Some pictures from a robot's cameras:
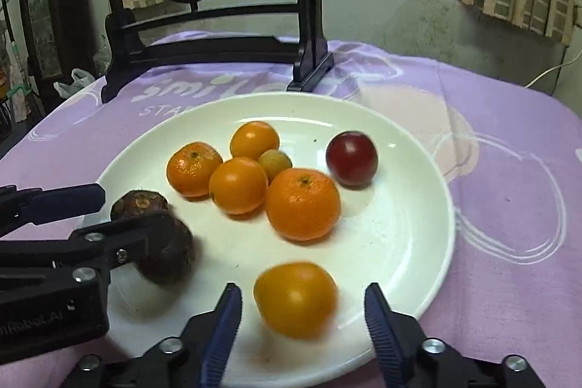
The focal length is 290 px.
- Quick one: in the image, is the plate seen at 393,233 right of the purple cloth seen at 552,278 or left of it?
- Left.
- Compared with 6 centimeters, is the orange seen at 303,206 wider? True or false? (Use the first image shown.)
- False.
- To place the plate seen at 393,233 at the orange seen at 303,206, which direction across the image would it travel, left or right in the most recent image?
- Left.
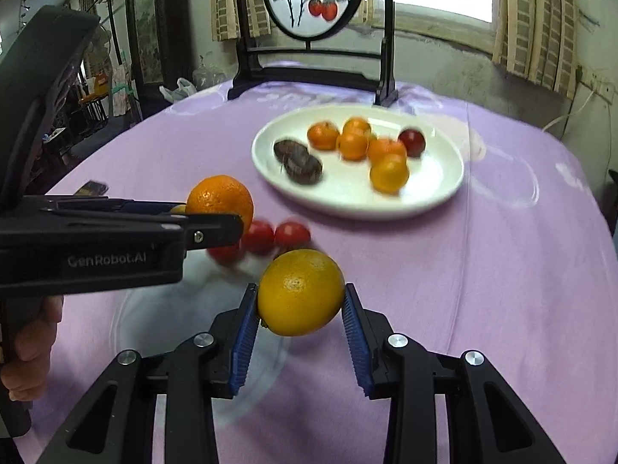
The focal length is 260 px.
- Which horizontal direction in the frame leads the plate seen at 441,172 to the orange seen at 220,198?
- Left.
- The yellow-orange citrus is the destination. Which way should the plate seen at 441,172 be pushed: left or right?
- Left.
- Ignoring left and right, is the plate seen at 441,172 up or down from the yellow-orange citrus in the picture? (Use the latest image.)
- Up.
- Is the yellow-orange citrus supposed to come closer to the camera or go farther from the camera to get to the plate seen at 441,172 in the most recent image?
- Farther.
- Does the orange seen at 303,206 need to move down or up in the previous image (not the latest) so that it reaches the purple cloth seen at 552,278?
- Down.
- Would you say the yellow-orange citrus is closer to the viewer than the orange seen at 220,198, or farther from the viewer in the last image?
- Closer.
